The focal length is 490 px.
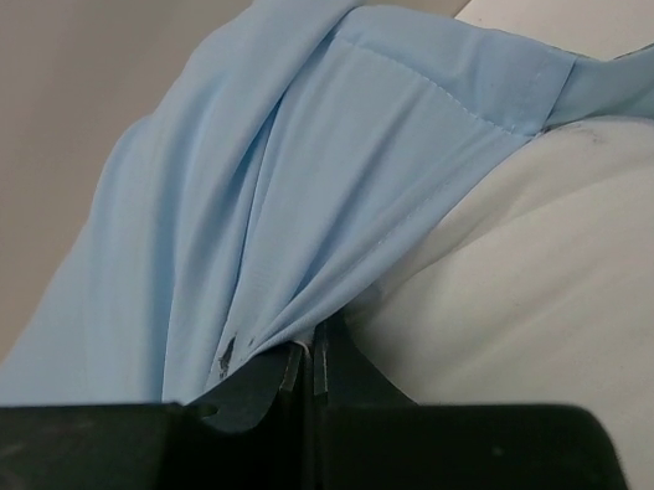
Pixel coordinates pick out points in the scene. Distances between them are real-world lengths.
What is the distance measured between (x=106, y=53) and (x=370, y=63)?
40.0 centimetres

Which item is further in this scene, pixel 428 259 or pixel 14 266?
pixel 14 266

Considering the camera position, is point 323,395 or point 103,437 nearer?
point 103,437

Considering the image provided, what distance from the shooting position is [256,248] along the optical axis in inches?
5.47

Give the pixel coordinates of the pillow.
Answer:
[581,285]

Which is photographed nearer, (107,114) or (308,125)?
(308,125)

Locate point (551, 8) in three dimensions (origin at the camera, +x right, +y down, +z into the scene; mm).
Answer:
(177, -187, 382)

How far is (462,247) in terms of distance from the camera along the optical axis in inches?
5.63

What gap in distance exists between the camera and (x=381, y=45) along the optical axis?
0.158 m

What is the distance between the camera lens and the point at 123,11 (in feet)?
1.447

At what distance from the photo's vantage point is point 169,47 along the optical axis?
469 mm

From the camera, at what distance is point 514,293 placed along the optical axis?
5.36 inches

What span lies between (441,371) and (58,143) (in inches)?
20.47

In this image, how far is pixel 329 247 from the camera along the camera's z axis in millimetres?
137

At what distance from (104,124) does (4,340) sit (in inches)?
17.38

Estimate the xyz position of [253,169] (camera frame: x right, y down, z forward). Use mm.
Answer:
(-22, -23, 151)

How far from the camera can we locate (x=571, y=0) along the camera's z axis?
0.370 m

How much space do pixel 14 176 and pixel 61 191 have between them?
0.048 meters
